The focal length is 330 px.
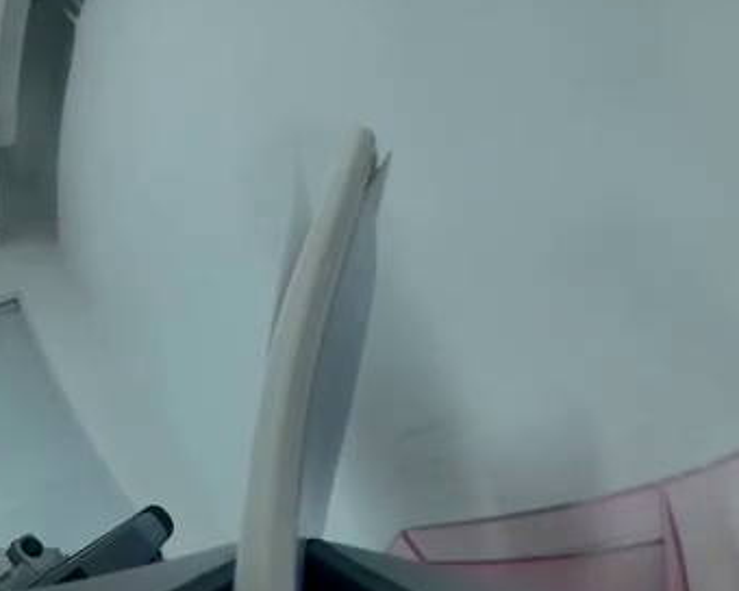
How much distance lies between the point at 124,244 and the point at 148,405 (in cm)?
58.8

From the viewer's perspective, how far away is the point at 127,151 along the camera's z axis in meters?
0.762

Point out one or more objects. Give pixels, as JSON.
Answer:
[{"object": "organizer", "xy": [674, 559]}, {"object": "notebook", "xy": [301, 424]}]

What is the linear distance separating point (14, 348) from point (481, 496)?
1700mm

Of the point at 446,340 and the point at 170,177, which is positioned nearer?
the point at 446,340

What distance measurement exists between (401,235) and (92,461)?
131.4cm

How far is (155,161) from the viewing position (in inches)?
27.72

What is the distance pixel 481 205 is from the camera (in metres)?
0.415

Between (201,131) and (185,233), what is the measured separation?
23.1 cm

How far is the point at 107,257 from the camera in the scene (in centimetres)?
95.5

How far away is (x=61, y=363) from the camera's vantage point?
3.175ft

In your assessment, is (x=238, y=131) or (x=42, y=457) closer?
(x=238, y=131)

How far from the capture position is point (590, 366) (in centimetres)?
37.6

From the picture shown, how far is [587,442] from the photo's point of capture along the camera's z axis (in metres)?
0.378

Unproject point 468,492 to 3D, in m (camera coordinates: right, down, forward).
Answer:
(0.171, 0.299, 0.464)

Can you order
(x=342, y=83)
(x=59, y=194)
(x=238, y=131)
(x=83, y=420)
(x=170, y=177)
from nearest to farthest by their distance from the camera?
(x=342, y=83)
(x=238, y=131)
(x=170, y=177)
(x=83, y=420)
(x=59, y=194)

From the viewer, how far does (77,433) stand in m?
0.859

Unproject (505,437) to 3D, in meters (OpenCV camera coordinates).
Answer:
(0.199, 0.189, 0.432)
